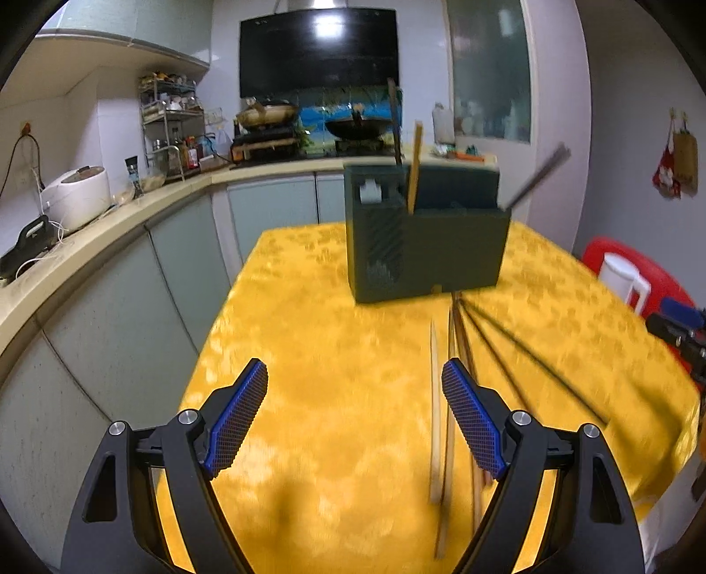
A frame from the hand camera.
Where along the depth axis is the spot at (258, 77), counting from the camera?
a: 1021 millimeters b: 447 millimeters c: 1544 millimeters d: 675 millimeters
a
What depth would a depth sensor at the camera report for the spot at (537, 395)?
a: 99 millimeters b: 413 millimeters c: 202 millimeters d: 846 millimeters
c
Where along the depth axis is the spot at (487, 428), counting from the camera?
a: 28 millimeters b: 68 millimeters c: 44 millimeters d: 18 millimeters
b
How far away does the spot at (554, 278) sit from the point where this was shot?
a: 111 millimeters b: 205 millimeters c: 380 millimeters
c
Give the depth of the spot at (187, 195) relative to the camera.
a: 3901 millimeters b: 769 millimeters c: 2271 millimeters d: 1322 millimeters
b
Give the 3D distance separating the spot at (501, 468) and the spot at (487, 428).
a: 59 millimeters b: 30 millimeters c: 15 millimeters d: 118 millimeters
c
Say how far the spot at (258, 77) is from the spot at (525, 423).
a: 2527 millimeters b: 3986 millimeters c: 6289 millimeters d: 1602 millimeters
d
